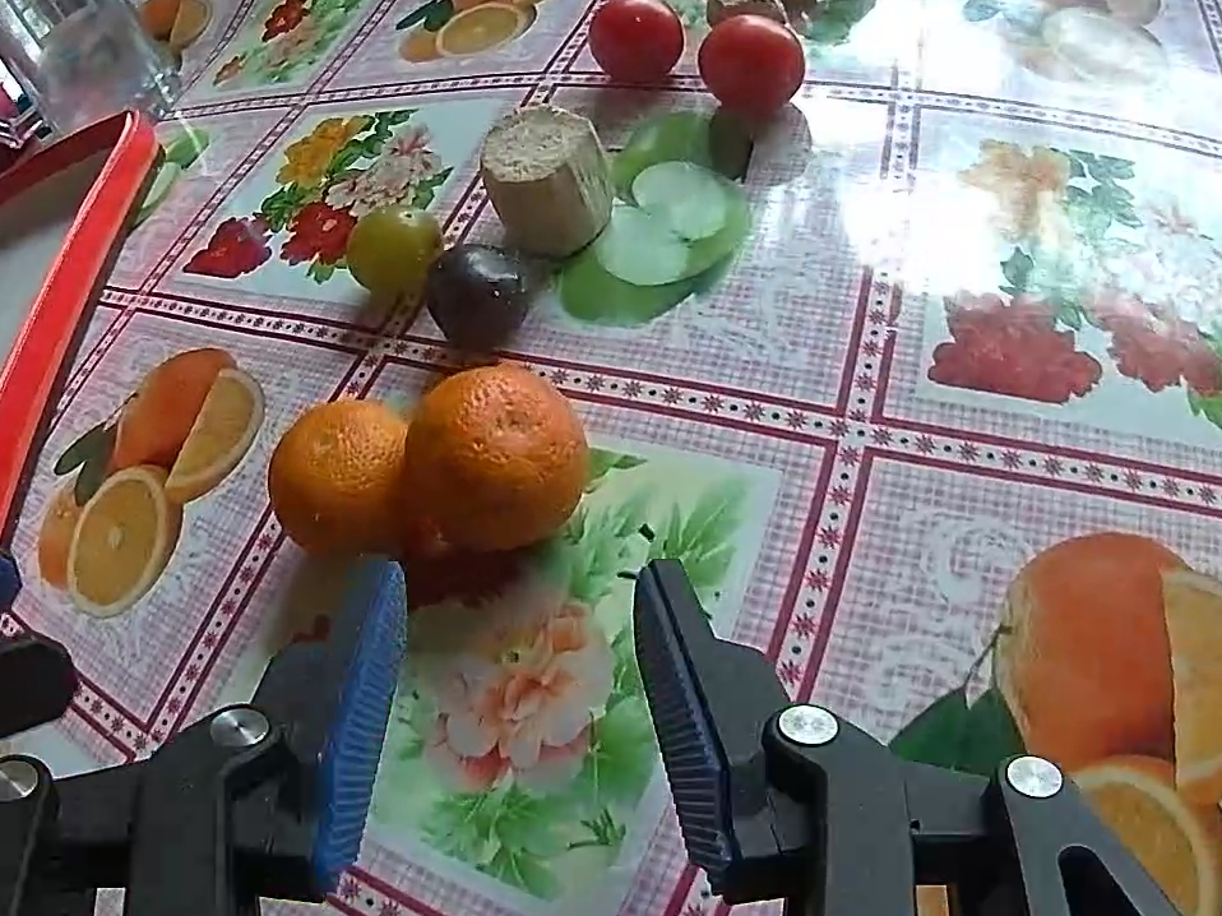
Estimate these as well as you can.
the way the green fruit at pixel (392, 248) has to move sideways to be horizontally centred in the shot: right.
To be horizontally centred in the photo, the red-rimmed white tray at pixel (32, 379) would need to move right.
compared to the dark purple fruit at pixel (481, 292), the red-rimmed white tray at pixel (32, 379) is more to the left in this shot.
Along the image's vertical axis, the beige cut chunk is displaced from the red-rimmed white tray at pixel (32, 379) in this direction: up.
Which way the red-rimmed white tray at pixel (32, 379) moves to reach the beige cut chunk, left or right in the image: right.
